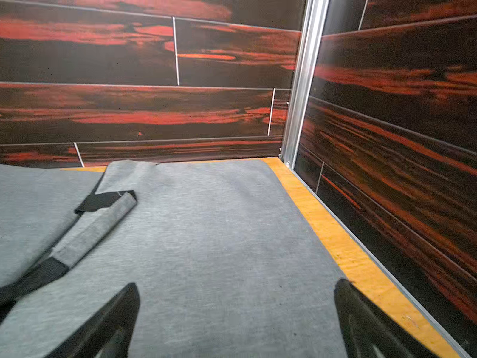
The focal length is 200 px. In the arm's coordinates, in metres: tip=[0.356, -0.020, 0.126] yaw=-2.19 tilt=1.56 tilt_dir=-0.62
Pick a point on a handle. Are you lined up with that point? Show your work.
Handle: pixel (98, 228)
Where the gripper would land, going straight down: below the image
Offset right in the image ≈ -0.148 m
Offset up in the image ≈ 0.116 m
Image right, in the arm's axes = (cos(yaw), sin(yaw)) = (cos(-2.19), sin(-2.19)) = (-0.580, -0.814)
Image up, in the arm's axes = (-sin(yaw), cos(yaw)) = (0.814, -0.580)
Move = offset right × image right + offset up × image up = -0.148 × (-0.580, -0.814) + 0.116 × (0.814, -0.580) = (0.180, 0.053) m
New position = tip + move = (0.356, -0.020) + (0.180, 0.053) = (0.536, 0.033) m
Distance to move = √(0.180² + 0.053²) = 0.188 m
Lined up (within 0.02 m)? 0.188 ≥ 0.02, so no
